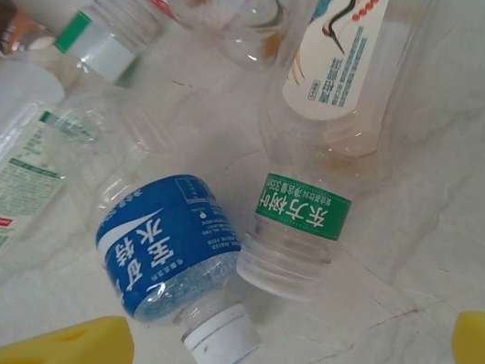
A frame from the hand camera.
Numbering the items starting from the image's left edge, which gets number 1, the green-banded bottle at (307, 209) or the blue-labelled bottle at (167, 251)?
the blue-labelled bottle
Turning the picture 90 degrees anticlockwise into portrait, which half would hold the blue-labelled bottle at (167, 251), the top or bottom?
bottom
